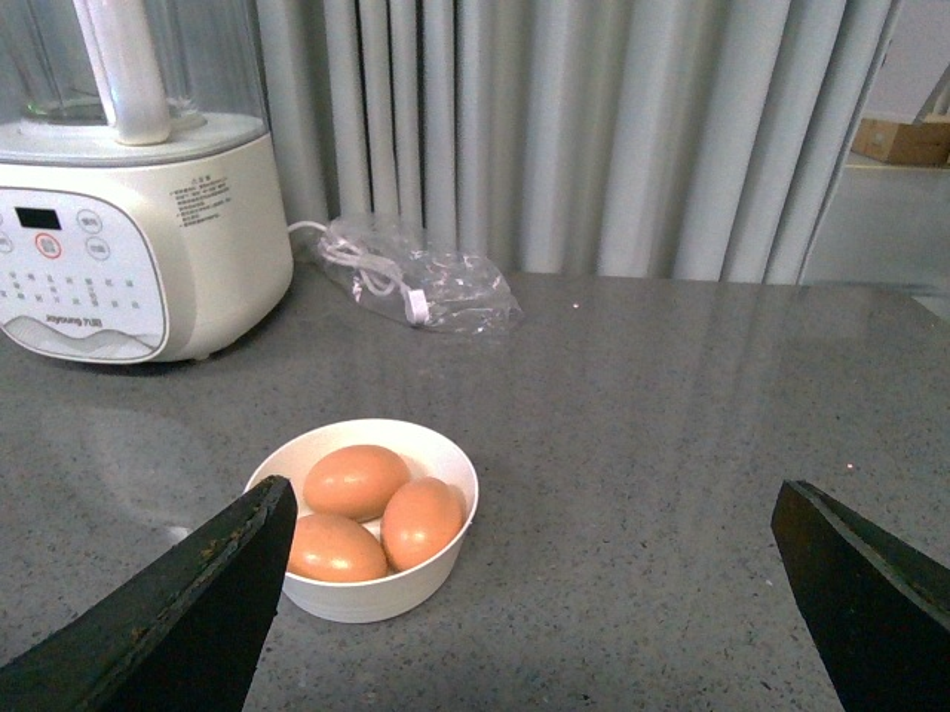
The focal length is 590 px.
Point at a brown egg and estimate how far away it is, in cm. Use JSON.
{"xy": [354, 481], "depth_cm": 31.6}
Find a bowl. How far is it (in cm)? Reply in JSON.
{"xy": [364, 601], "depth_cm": 26.2}
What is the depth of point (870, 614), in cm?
7.8
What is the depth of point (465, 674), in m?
0.26
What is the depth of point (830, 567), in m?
0.09
